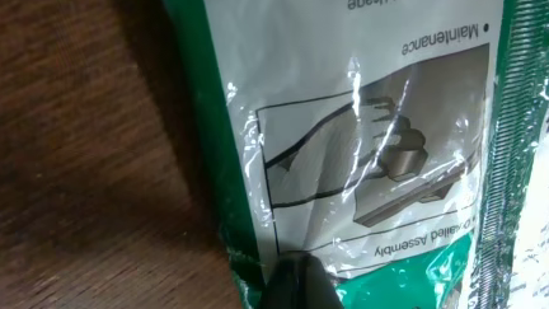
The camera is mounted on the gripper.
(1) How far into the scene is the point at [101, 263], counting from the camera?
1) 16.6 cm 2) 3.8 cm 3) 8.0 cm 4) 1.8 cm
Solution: 3
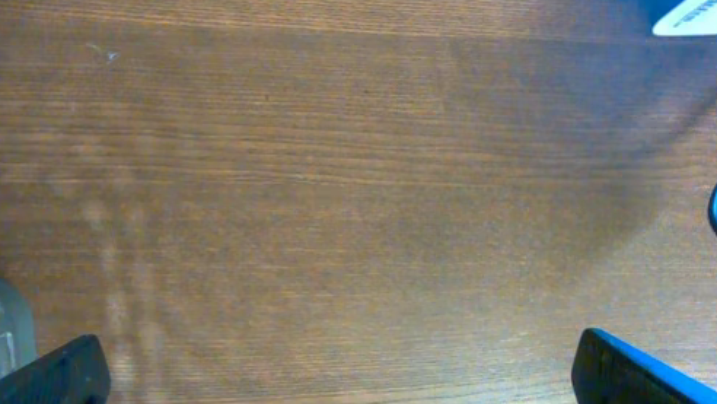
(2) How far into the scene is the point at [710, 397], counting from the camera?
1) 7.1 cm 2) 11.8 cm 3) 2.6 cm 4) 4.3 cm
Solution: 1
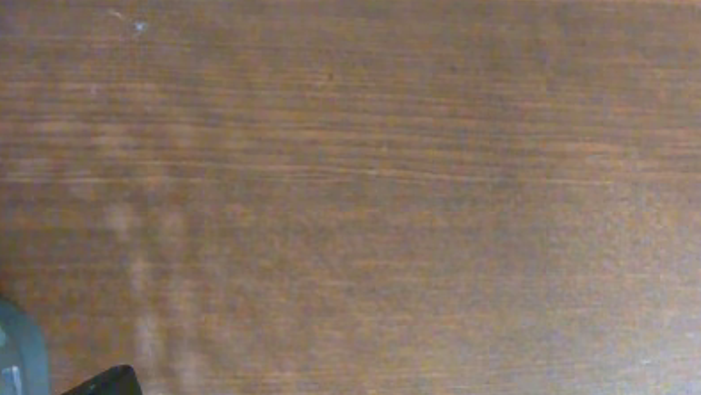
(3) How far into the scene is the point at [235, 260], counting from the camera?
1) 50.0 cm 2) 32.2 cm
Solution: 2
